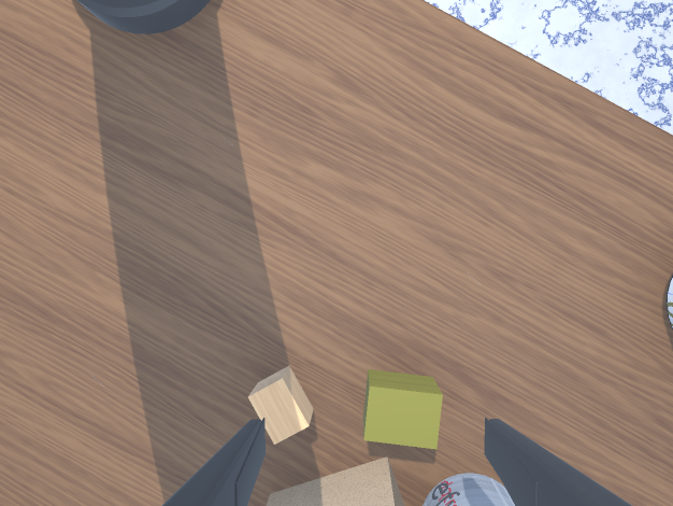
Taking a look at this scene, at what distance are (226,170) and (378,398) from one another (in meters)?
0.14

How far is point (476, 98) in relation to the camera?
0.716ft

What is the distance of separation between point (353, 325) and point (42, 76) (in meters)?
0.22

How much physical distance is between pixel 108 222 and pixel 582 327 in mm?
264

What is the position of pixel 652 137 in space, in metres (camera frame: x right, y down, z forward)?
(0.164, -0.060, 0.214)

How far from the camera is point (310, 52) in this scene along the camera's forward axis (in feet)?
0.73

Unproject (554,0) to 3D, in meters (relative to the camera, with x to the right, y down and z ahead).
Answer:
(0.469, -0.543, 0.889)

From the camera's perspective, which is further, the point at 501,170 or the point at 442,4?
the point at 442,4

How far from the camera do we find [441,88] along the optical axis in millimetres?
219

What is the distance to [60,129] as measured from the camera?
230 mm

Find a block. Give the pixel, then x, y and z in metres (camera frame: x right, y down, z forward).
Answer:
[402, 409], at (0.032, 0.075, 0.198)

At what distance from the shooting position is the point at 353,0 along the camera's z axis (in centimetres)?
22.0

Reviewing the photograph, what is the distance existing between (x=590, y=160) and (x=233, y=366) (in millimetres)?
221

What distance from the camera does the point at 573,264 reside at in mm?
218

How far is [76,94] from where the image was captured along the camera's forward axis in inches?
9.00

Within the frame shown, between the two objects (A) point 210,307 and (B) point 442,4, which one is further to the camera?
(B) point 442,4

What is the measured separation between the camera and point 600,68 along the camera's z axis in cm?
88.8
